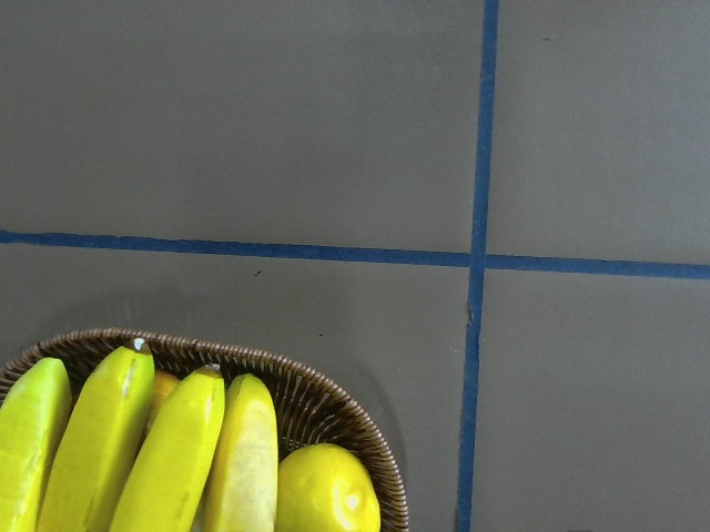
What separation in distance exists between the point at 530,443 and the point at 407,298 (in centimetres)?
13.6

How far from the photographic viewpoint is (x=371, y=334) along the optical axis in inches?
14.71

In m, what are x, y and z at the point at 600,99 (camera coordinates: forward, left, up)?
(0.361, -0.172, 0.117)

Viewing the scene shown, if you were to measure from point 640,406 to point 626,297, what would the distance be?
3.05 inches

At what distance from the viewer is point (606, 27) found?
1.182ft

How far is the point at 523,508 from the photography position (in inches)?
14.46

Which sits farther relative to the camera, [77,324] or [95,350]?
[77,324]

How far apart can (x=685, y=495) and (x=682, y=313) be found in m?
0.13

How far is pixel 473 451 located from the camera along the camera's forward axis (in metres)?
0.37

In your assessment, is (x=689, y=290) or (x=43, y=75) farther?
(x=43, y=75)

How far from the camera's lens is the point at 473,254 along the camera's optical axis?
36.9 cm

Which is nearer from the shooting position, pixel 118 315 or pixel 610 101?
pixel 610 101

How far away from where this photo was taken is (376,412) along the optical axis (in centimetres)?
37.3

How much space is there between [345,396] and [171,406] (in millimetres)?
105

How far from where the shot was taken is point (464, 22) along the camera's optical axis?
1.207 ft

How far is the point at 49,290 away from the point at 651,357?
0.45 m

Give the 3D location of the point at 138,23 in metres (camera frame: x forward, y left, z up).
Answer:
(0.386, 0.164, 0.181)

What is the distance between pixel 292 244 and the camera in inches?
14.87

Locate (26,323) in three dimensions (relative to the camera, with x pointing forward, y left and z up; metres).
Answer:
(0.393, 0.253, -0.045)

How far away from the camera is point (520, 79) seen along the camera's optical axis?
0.36 metres

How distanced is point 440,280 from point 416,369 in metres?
0.07
